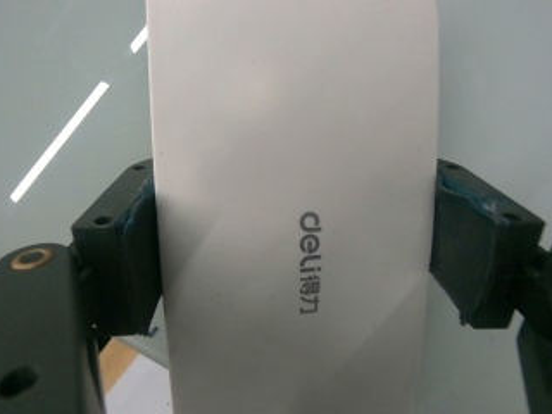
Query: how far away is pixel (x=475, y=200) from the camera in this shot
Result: about 7.8 centimetres
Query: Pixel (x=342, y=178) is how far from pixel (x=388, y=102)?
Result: about 2.1 centimetres
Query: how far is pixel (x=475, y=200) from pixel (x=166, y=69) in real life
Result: about 7.2 centimetres
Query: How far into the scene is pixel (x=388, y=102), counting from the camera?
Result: about 8.8 centimetres
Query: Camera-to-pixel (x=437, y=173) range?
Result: about 9.4 centimetres
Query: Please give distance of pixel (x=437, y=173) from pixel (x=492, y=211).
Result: about 2.2 centimetres
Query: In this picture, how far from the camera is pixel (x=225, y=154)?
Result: about 8.6 centimetres
